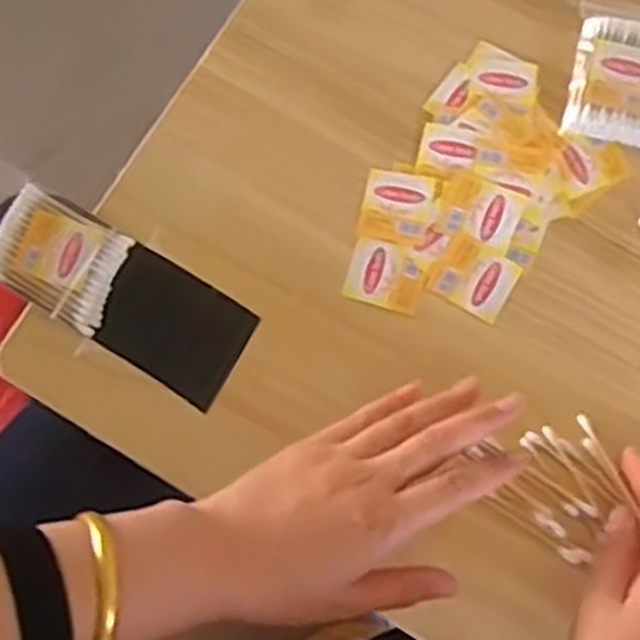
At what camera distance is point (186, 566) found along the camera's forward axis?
41.4 centimetres

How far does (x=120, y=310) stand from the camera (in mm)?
527

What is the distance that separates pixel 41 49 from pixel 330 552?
1.027 meters

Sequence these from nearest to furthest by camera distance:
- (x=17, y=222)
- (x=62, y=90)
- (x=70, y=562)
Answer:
(x=70, y=562)
(x=17, y=222)
(x=62, y=90)

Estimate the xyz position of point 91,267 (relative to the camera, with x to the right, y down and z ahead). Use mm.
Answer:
(-132, -30, 530)

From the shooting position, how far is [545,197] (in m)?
0.552

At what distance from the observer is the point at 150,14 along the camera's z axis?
130.5cm

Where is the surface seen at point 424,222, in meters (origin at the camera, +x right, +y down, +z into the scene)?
(0.061, -0.057, 0.550)

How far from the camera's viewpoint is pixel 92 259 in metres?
0.531

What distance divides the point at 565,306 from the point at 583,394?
0.051 meters

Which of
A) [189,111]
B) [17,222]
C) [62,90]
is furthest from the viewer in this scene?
[62,90]

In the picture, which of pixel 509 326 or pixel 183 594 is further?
pixel 509 326

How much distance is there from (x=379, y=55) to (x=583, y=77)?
13.2 centimetres

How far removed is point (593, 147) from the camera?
0.560 m

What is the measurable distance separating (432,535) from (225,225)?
9.82 inches

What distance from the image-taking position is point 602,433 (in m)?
0.523

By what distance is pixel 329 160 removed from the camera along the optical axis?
2.124 feet

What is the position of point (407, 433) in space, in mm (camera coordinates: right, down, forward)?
(43, 57, 472)

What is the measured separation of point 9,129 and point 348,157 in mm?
766

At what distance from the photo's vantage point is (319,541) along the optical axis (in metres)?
0.433

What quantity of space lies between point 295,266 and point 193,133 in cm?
13.1

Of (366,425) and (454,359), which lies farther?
(454,359)
